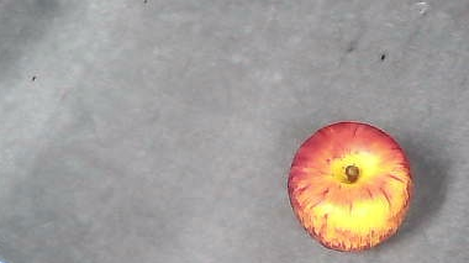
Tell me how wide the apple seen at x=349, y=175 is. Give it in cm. 7 cm
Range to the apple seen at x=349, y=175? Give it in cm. 31 cm
